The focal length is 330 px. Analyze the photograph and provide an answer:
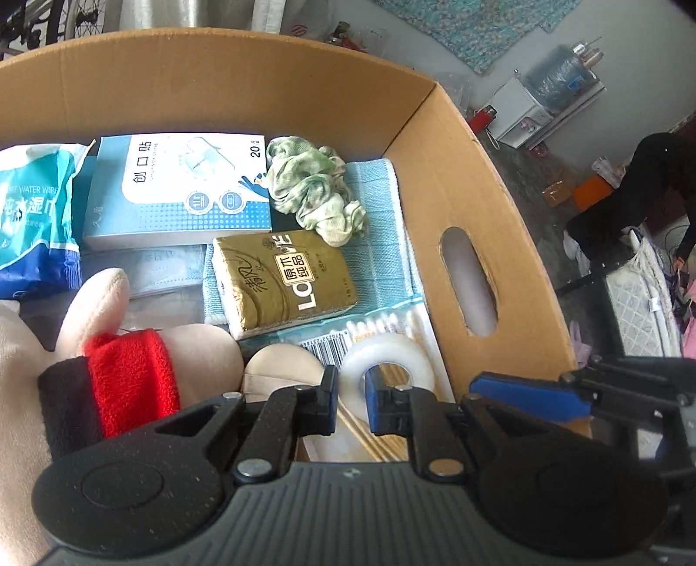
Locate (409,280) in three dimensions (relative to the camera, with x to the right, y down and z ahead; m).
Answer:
(0.040, -0.008, 0.219)

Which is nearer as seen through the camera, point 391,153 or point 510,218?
point 510,218

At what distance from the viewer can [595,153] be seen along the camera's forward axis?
6.173 feet

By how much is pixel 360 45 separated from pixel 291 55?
4.387 ft

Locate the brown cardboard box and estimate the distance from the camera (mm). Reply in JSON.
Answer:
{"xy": [457, 183], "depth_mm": 190}

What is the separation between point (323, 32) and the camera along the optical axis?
960 millimetres

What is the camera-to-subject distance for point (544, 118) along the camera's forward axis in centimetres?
142.3

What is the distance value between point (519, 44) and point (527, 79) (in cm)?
23.7

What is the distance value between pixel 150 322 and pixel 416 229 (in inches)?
7.17

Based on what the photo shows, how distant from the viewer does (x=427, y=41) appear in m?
1.130

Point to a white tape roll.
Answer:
(387, 368)

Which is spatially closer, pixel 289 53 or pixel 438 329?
pixel 289 53

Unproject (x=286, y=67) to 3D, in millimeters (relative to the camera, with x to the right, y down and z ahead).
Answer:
(-35, -124, 145)

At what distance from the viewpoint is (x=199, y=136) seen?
0.522ft

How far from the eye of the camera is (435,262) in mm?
215

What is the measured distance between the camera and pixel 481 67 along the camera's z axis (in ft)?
4.268

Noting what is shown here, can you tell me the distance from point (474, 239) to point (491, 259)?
0.66 inches

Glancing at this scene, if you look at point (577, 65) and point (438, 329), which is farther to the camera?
point (577, 65)

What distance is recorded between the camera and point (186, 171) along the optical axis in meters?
0.149
